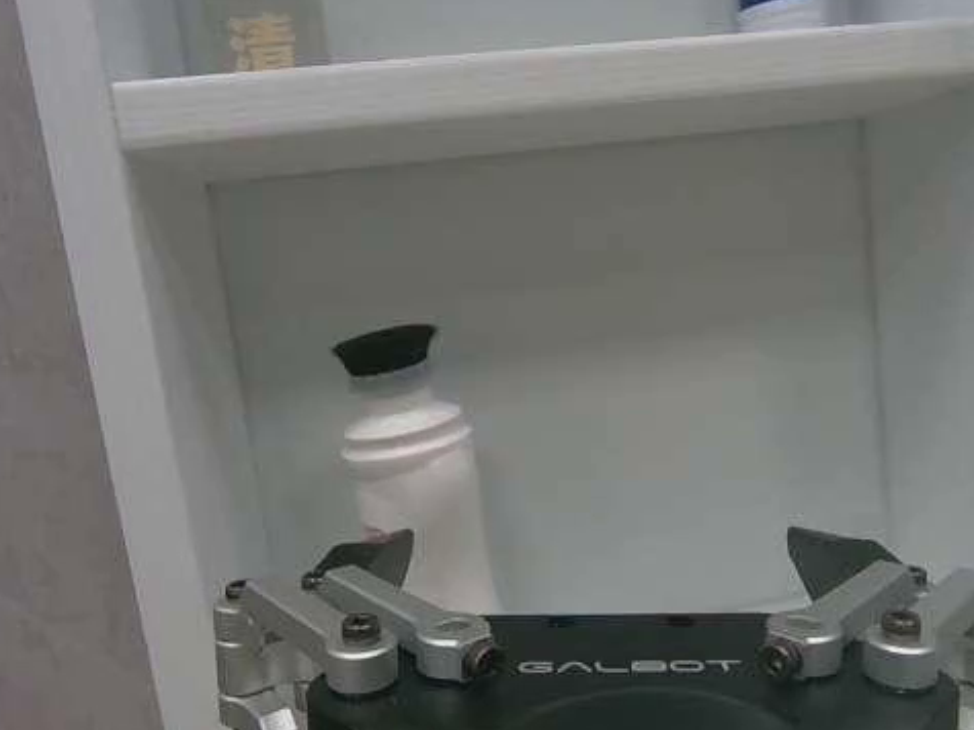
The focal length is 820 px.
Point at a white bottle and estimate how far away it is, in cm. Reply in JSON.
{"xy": [409, 452], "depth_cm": 24.4}
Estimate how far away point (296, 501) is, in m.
0.32
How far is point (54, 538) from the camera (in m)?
0.32
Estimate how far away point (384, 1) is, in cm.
30.2
